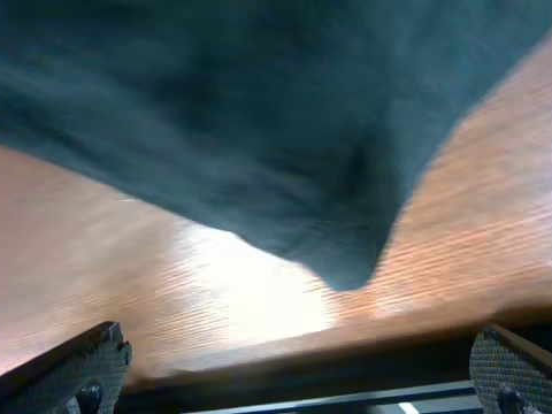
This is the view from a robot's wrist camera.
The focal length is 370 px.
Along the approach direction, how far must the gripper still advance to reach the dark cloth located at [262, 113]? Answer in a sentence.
The remaining forward travel before the fingers are even with the dark cloth located at [262, 113] is 3.5 cm.

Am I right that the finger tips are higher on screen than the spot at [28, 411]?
Yes.

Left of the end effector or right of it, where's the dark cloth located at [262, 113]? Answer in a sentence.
With the gripper as reference, the dark cloth located at [262, 113] sits to the left.

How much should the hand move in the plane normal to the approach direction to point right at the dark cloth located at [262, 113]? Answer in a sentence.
In the tool frame, pointing the fingers straight at the dark cloth located at [262, 113] calls for a shift of 1.0 cm left and 5.1 cm up.

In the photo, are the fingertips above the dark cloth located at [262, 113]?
No.

